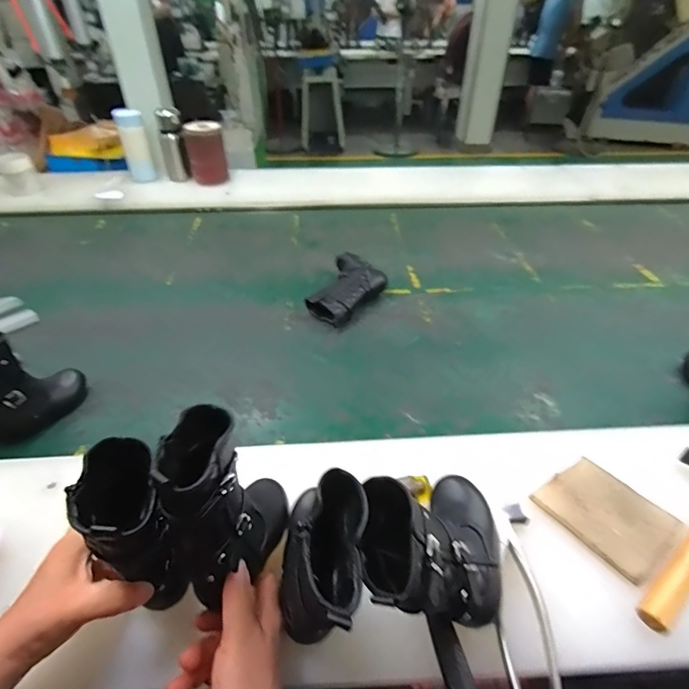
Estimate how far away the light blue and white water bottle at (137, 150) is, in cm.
121.8
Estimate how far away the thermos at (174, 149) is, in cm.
122.3
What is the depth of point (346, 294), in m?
0.808
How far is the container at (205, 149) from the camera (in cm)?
124.9
